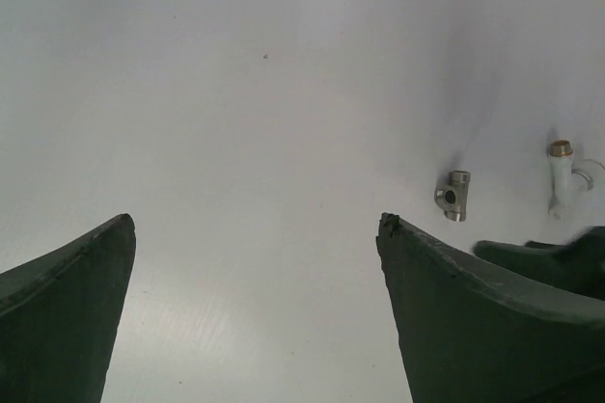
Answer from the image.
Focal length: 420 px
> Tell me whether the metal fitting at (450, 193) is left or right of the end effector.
Right
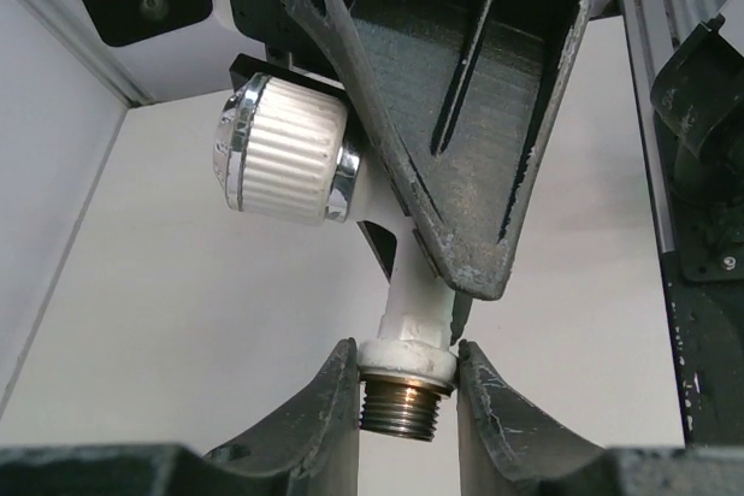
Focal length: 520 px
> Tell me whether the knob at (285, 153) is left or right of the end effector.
Left
